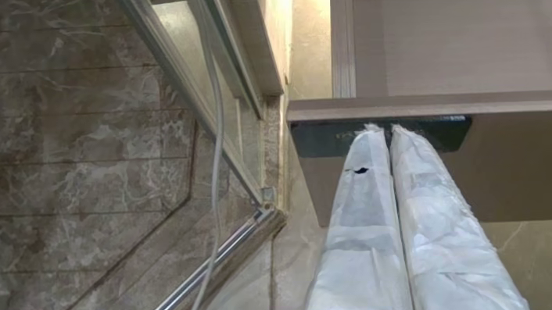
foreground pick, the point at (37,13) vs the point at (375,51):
The point at (375,51).
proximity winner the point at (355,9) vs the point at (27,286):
The point at (355,9).
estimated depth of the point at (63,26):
79.5 cm.
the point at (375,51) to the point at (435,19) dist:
7.3 cm.
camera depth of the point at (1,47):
79.3 cm.
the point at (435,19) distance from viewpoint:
48.3 cm.
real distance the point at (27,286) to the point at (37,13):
41.3 cm.
